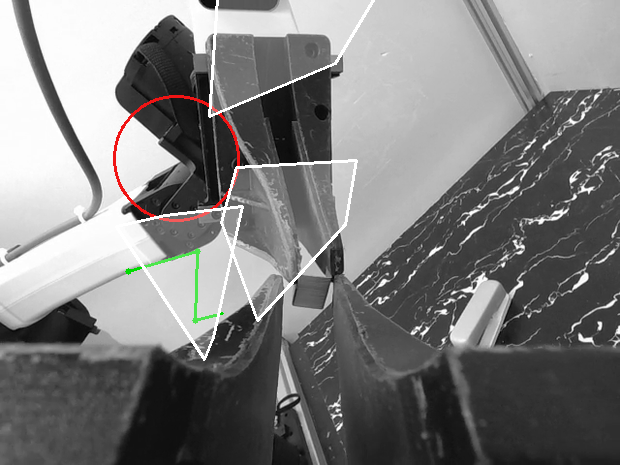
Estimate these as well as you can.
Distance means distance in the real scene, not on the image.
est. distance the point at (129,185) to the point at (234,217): 55.7 centimetres.
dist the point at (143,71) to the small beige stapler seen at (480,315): 42.5 centimetres.
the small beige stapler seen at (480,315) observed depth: 45.3 centimetres.
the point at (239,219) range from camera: 19.3 centimetres.
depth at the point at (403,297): 63.3 centimetres.
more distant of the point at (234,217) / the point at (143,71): The point at (143,71).
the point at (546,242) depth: 51.3 centimetres.
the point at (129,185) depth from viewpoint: 66.7 centimetres.
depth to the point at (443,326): 53.8 centimetres.
